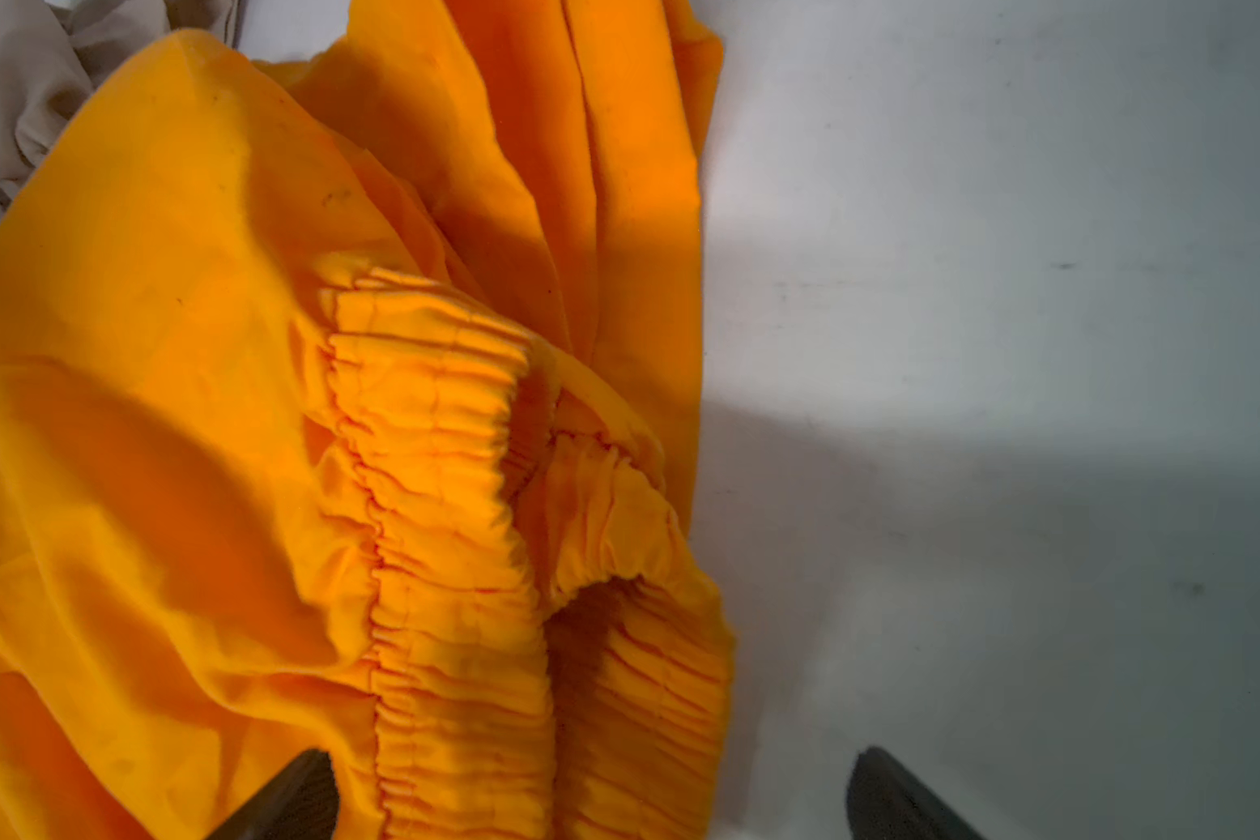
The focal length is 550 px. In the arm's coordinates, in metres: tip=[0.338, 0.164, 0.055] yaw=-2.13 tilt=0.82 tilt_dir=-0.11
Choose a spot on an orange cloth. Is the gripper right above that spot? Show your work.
Orange cloth: at (318, 501)
Spot straight below the gripper: (630, 749)
Error right in the image ~ -0.059 m
Error up in the image ~ 0.048 m
Image right, in the arm's axes = (cos(yaw), sin(yaw)) = (cos(-2.13), sin(-2.13)) = (-0.531, -0.848)
Image up, in the arm's axes = (-sin(yaw), cos(yaw)) = (0.848, -0.531)
Move = error right * image right + error up * image up = -0.059 * (-0.531, -0.848) + 0.048 * (0.848, -0.531) = (0.072, 0.025) m
Goal = tip + move = (0.338, 0.164) + (0.072, 0.025) = (0.410, 0.189) m
Length of the move = sqrt(0.072**2 + 0.025**2) = 0.076 m
Lined up (within 0.02 m)? 0.076 >= 0.02, so no
